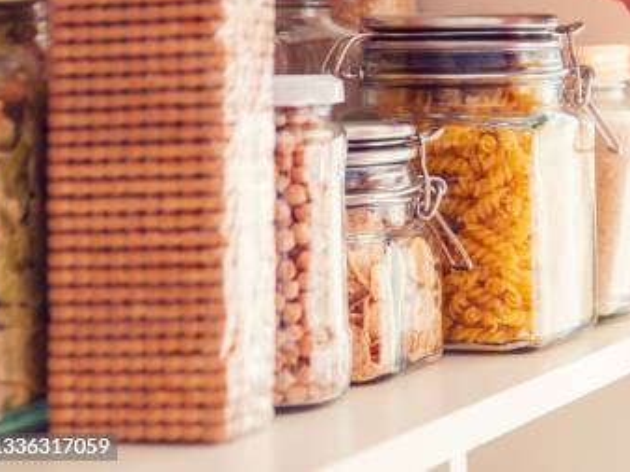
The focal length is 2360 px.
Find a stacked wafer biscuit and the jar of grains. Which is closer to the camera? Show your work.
Stacked wafer biscuit: pixel (161, 157), depth ≈ 87.5 cm
Jar of grains: pixel (498, 165), depth ≈ 107.0 cm
Depths: 87.5 < 107.0
Closer to the camera: stacked wafer biscuit
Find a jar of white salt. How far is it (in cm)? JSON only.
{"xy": [621, 181], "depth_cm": 118.2}
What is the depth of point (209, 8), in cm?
87.1
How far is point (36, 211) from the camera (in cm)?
88.3
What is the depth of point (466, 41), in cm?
109.2
